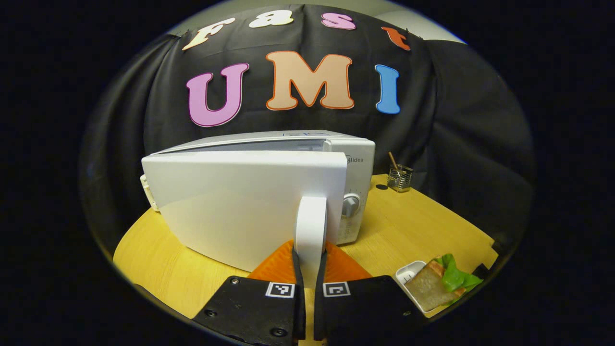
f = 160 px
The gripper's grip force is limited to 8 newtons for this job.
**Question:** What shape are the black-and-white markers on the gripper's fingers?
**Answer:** The markers are square.

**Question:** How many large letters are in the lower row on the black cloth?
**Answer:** Three letters

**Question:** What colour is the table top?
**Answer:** The table top is yellow.

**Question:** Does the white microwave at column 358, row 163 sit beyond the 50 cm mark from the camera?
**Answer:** no

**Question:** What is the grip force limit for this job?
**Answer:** The grip force limit is 8 newtons.

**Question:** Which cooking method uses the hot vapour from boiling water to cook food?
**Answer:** Steaming

